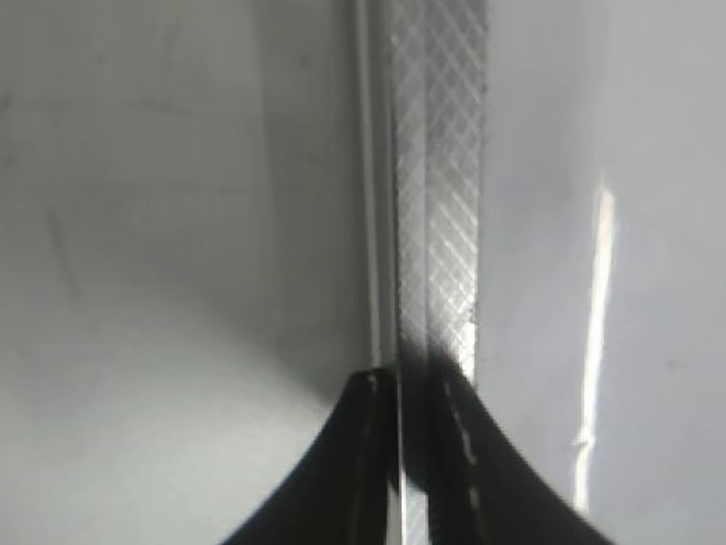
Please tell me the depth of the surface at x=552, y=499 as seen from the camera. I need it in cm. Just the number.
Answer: 8.2
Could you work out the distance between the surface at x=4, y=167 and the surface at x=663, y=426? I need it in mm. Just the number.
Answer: 139
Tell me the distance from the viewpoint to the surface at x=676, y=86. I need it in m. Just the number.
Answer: 0.115
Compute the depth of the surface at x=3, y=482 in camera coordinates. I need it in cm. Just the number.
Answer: 11.2
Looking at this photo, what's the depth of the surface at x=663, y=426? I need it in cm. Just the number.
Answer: 15.5
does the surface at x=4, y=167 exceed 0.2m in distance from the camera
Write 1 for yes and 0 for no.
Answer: 0
